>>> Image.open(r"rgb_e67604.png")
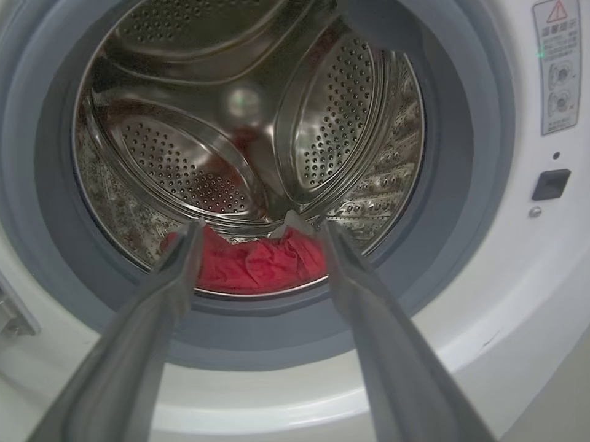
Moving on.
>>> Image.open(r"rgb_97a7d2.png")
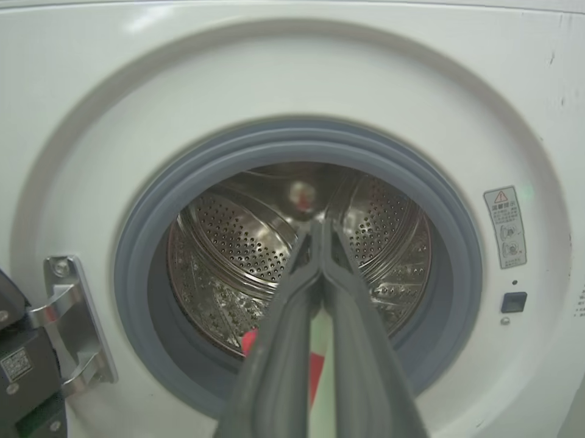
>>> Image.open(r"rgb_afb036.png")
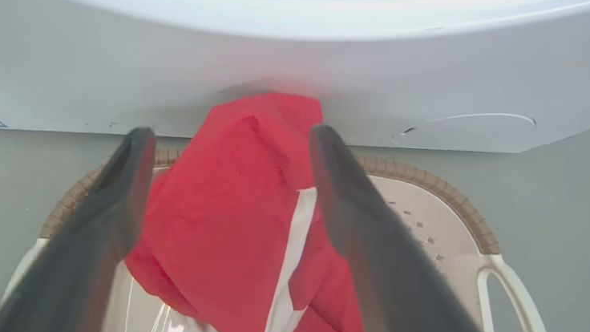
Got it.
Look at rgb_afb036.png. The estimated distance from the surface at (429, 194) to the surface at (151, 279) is 0.216 m.
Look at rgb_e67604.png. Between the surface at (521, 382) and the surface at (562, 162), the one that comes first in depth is the surface at (562, 162).
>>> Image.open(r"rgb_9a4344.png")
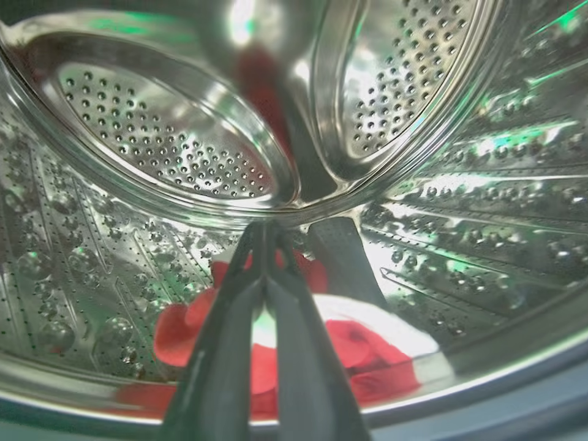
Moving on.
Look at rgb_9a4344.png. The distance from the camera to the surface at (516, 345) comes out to 0.171 m.
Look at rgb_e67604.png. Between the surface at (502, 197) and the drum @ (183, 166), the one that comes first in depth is the surface at (502, 197).
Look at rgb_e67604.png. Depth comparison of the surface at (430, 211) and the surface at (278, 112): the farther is the surface at (278, 112).
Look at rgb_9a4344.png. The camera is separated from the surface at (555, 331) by 0.162 m.
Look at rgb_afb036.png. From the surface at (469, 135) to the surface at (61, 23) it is 0.333 m.
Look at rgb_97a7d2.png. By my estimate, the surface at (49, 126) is 0.219 m from the camera.
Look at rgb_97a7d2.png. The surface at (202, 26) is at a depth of 0.189 m.
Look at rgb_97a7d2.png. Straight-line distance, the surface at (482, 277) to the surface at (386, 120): 0.174 m.
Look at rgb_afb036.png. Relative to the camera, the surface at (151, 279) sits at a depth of 0.305 m.
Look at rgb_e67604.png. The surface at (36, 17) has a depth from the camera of 0.124 m.
